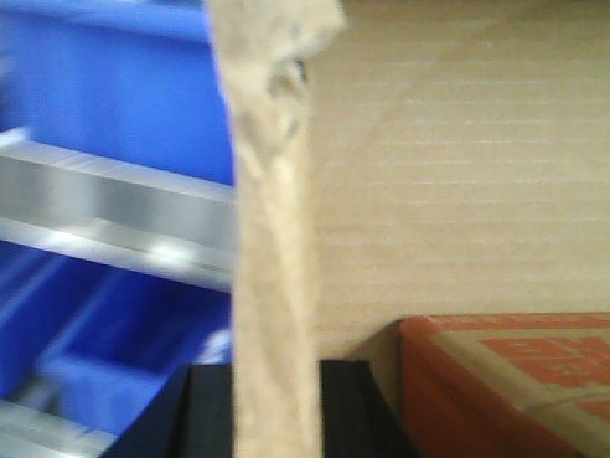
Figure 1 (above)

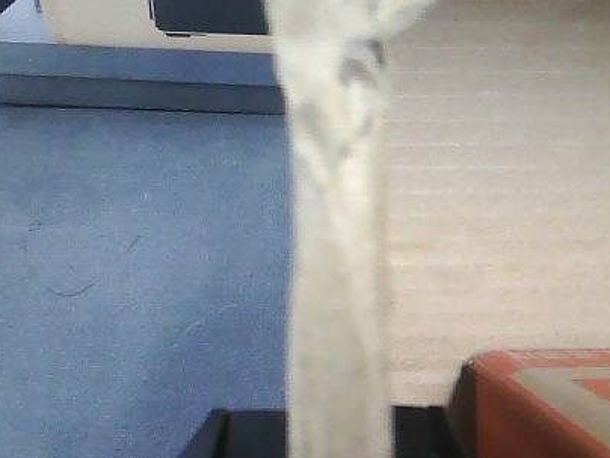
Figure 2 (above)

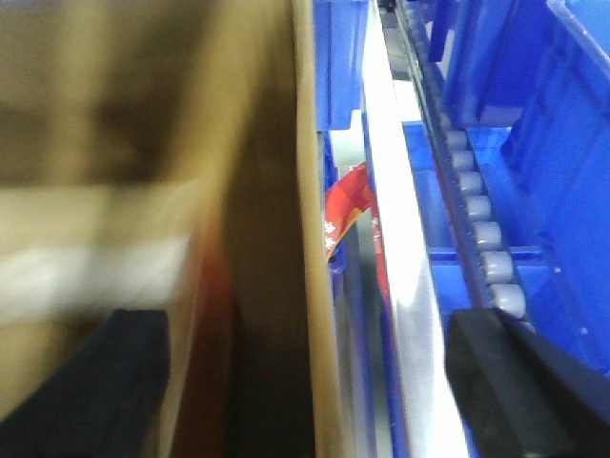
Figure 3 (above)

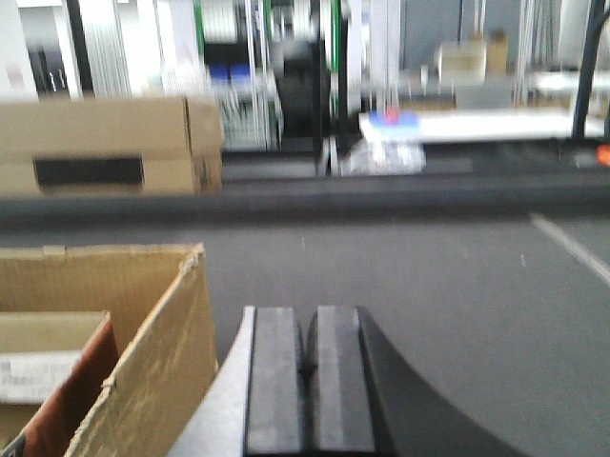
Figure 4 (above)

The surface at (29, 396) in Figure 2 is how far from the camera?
22.2 inches.
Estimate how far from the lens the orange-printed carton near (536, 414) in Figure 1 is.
6.1 inches.
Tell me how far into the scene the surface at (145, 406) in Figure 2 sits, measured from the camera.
21.9 inches.
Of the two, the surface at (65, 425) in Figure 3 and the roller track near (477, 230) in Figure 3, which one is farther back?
The roller track near (477, 230) in Figure 3.
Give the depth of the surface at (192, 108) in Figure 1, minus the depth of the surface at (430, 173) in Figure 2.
9.1 inches.
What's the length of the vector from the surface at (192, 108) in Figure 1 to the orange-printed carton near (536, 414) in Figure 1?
15.3 inches.
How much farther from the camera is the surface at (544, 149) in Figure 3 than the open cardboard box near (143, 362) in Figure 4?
4.3 inches.
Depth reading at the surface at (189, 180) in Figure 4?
39.2 inches.
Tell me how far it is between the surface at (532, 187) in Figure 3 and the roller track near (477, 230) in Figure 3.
3.0 inches.
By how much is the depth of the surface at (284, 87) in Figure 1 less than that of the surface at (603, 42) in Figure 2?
7.4 inches.
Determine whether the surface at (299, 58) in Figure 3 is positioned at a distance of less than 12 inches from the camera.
Yes.
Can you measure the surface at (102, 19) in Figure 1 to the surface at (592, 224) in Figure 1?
14.1 inches.
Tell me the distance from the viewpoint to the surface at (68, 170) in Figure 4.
39.0 inches.
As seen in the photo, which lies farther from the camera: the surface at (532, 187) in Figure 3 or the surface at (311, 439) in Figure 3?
The surface at (532, 187) in Figure 3.
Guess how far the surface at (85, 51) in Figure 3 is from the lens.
10.7 inches.
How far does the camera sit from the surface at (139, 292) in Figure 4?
18.9 inches.
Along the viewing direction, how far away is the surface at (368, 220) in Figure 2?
2.8 inches.
